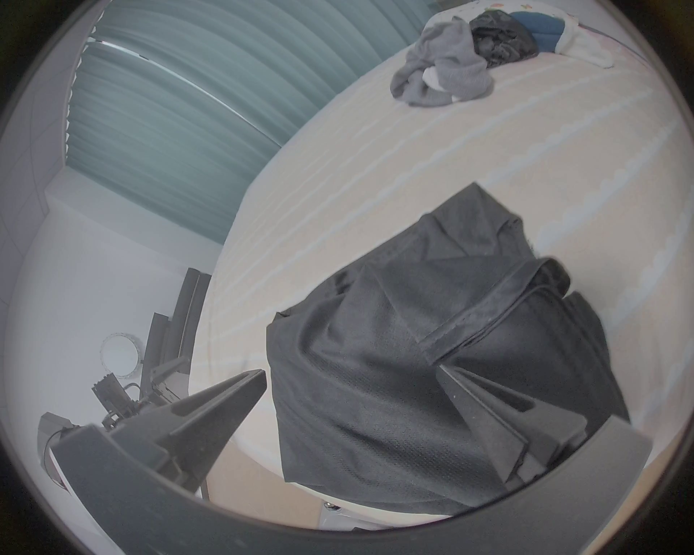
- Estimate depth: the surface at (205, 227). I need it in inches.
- about 76.2 in
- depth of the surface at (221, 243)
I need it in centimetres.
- about 222.4 cm
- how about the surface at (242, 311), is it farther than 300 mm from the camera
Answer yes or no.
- yes
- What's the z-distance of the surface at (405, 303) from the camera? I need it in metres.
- about 0.132 m
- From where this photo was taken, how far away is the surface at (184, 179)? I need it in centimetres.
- about 134.4 cm
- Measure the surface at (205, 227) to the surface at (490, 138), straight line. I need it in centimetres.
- about 265.7 cm
